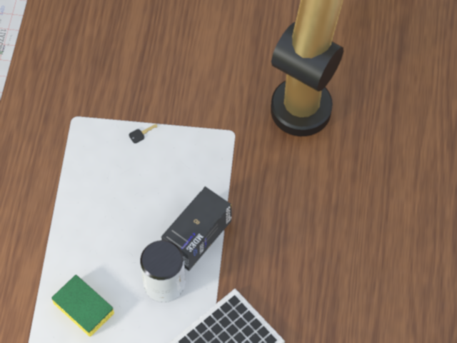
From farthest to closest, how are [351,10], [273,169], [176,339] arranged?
[351,10] > [273,169] > [176,339]

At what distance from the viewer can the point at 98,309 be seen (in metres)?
1.978

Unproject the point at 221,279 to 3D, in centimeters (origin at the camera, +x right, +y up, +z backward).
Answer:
(-1.3, -19.3, -203.5)

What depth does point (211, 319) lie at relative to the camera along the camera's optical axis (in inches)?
78.02

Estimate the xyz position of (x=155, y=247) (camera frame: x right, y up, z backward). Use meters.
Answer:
(-0.125, -0.129, -1.943)

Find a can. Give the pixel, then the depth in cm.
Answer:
[163,271], 192.3 cm

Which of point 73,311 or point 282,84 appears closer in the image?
point 73,311

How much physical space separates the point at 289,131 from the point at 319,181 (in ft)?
0.373

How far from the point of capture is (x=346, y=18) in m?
2.300

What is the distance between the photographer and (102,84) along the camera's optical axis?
2224 millimetres

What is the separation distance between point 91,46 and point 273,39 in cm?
36.3

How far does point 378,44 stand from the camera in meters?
2.271

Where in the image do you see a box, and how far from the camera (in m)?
(199,225), 2.005 m

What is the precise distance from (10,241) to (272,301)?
0.486 m

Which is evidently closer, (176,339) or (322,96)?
(176,339)

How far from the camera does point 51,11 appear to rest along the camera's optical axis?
2303mm

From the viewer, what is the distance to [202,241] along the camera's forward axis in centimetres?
200.3

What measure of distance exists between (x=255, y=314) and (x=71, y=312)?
1.052 ft

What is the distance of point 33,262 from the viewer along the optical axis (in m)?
2.048
